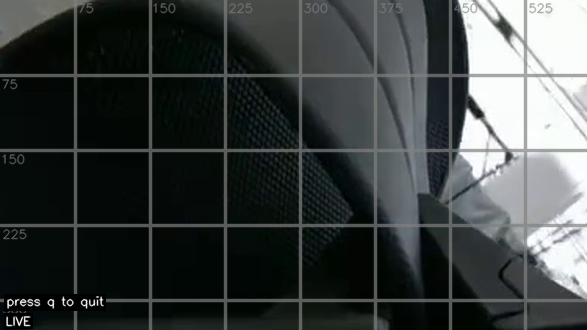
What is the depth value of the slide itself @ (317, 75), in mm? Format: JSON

{"estimate_mm": 79}

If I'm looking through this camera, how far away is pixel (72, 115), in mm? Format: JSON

{"estimate_mm": 103}

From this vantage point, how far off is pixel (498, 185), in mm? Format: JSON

{"estimate_mm": 4187}

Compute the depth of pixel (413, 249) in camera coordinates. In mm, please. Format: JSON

{"estimate_mm": 80}

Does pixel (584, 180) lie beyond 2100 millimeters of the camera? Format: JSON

{"estimate": true}

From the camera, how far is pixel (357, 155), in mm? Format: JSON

{"estimate_mm": 79}

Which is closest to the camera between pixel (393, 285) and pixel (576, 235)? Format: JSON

{"estimate": "pixel (393, 285)"}

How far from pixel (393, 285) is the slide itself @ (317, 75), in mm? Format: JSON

{"estimate_mm": 34}

